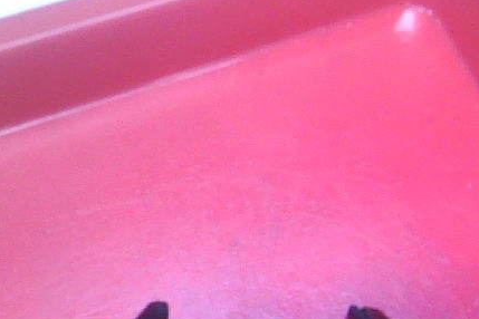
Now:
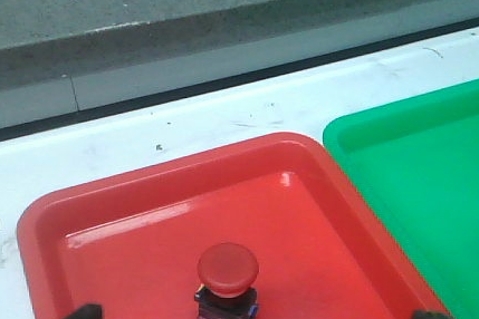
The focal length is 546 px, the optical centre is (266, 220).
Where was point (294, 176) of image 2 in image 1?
[429, 19]
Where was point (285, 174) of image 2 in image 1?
[408, 13]
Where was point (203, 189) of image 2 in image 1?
[221, 49]
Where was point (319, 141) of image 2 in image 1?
out of view
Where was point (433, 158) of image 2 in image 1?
out of view
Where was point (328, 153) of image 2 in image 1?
out of view
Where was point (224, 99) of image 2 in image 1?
out of view
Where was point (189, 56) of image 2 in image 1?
out of view
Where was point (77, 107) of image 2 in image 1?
out of view
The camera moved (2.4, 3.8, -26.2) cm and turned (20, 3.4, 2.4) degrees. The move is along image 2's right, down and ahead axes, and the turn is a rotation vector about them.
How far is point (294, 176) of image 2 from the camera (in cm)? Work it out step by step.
Match in image 1: (429, 19)
Lens distortion: small
With the camera's turn undone = (429, 19) rotated by (-20, -3.4, -2.4) degrees = (381, 214)
Disparity in x = 381 - 294 = 87 px
Pixels from centre = 381 - 266 = 115 px
Depth = (focal length · move right - pixels from centre · move ahead) / disparity = (546 · 2.4 - 115 · (-26.2)) / 87 = (1310.4 - (-3013)) / 87 = 4323.4 / 87 = 49.7 cm
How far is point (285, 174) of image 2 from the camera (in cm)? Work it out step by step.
Match in image 1: (408, 13)
Lens distortion: small
With the camera's turn undone = (408, 13) rotated by (-20, -3.4, -2.4) degrees = (361, 209)
Disparity in x = 361 - 285 = 76 px
Pixels from centre = 361 - 266 = 95 px
Depth = (focal length · move right - pixels from centre · move ahead) / disparity = (546 · 2.4 - 95 · (-26.2)) / 76 = (1310.4 - (-2489)) / 76 = 3799.4 / 76 = 50.0 cm
